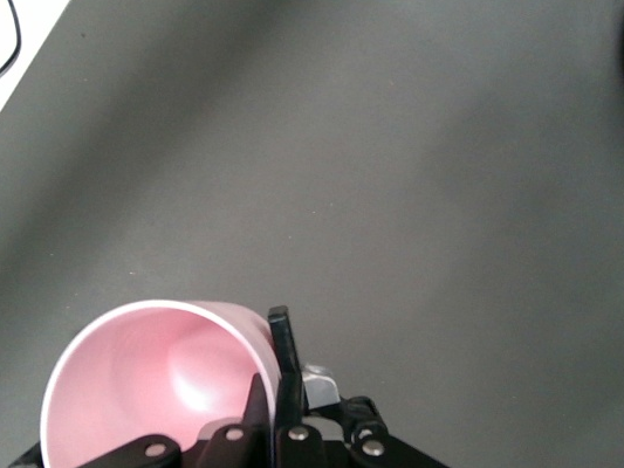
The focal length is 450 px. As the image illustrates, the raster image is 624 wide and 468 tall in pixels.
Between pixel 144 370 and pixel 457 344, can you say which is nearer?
pixel 144 370

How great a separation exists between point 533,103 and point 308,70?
10.08 inches

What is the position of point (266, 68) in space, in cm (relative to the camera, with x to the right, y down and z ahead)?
(-5.2, -18.9, 52.1)

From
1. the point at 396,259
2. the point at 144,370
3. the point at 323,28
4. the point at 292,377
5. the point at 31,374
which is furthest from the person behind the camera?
the point at 31,374

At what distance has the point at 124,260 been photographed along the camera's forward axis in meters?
0.566

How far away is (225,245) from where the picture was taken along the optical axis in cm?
55.8

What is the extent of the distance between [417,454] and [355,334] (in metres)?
0.470

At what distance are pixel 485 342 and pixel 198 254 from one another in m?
0.375

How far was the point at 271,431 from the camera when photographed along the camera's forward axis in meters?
0.132

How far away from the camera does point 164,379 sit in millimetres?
193

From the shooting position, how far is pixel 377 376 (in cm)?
58.0

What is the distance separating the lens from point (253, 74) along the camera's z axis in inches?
20.60

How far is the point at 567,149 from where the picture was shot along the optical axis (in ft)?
1.726

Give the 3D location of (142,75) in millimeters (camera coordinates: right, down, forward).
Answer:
(-199, -185, 527)

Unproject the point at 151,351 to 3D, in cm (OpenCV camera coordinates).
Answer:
(-6.7, 4.9, 18.7)

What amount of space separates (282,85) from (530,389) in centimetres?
48.6

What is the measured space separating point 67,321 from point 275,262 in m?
0.290

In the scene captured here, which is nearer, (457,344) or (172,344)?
(172,344)

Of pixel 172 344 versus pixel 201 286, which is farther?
pixel 201 286

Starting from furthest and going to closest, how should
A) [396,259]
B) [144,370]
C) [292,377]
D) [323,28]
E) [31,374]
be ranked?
[31,374]
[396,259]
[323,28]
[144,370]
[292,377]

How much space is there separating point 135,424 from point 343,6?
0.481m

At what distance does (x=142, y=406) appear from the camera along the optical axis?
0.176m

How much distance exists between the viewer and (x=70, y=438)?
0.460ft
